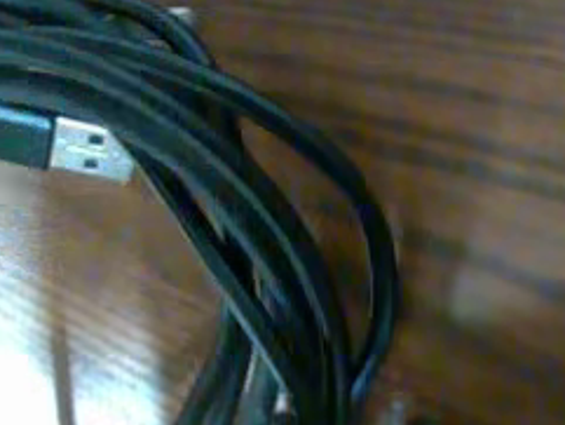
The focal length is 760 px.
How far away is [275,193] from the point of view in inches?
3.73

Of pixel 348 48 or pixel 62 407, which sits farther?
pixel 62 407

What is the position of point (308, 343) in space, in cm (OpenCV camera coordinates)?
(0.4, 1.6, 9.7)

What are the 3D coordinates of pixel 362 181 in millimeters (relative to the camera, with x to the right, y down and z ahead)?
(10, -4, 96)

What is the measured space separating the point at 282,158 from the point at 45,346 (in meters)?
0.06

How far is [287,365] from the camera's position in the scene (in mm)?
96

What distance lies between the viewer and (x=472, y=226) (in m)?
0.09

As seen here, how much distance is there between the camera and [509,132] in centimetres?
8.8

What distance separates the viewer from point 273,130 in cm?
9.6

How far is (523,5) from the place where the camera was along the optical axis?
0.282 feet

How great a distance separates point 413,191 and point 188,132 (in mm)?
29

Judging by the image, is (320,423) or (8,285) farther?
(8,285)

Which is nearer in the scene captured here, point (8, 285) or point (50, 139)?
point (50, 139)

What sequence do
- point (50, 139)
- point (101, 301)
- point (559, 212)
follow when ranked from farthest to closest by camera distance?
point (101, 301)
point (50, 139)
point (559, 212)

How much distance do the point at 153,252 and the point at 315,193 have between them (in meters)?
0.03

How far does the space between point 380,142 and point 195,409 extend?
4.6 cm

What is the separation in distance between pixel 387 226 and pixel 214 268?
0.02 metres

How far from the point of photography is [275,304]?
9.7 centimetres

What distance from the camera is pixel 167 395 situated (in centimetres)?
12.6

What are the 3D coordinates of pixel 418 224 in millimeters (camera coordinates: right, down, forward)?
(18, 1, 97)

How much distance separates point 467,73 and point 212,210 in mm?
36

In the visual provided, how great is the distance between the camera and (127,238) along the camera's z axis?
0.424ft

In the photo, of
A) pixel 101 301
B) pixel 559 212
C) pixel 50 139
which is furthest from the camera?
pixel 101 301
